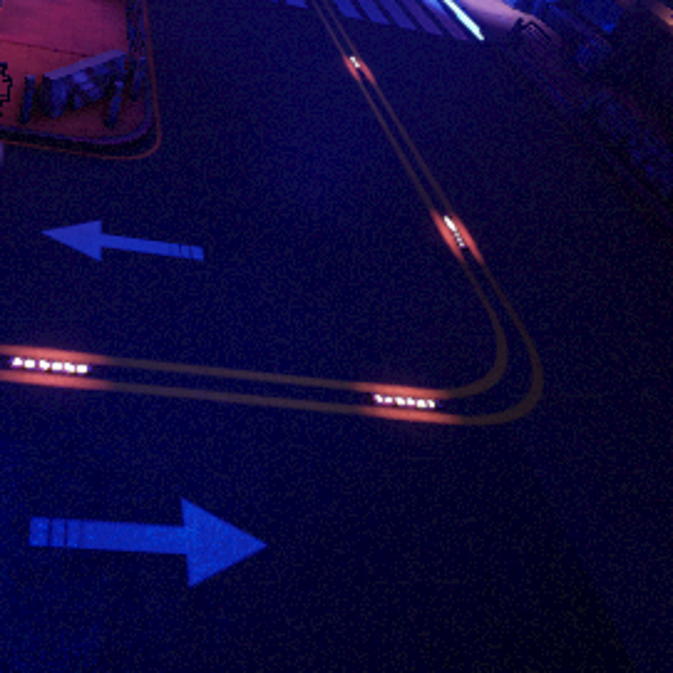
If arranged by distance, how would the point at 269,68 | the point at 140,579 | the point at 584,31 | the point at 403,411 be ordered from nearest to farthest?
the point at 140,579
the point at 403,411
the point at 269,68
the point at 584,31

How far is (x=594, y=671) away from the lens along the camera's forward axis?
37.7 ft

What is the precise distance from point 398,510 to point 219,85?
1195 centimetres

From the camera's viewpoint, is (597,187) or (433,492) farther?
(597,187)

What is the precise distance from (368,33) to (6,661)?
22203mm

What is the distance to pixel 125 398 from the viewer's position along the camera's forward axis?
1144 cm

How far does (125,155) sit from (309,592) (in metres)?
9.30

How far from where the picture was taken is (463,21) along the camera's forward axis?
29673 mm

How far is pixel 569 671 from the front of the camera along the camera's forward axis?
1133cm

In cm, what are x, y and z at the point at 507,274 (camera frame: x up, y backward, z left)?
(145, -1750, -340)

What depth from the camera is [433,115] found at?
22346 millimetres

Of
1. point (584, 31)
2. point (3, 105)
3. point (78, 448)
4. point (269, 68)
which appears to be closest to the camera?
point (78, 448)

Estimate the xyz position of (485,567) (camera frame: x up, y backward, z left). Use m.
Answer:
(-2.84, -11.92, -1.79)

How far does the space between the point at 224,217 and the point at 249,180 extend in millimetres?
1665

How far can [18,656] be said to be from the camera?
341 inches

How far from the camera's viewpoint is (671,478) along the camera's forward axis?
14.7 metres

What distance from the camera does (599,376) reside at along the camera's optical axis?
1602cm

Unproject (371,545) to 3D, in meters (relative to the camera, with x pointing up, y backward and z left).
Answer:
(-2.55, -11.42, -0.32)

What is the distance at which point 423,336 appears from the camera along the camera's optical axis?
49.1 ft

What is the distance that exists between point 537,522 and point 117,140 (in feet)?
33.1

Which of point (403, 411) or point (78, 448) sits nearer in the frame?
point (78, 448)

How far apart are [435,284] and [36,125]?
340 inches

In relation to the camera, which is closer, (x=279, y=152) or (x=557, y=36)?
(x=279, y=152)
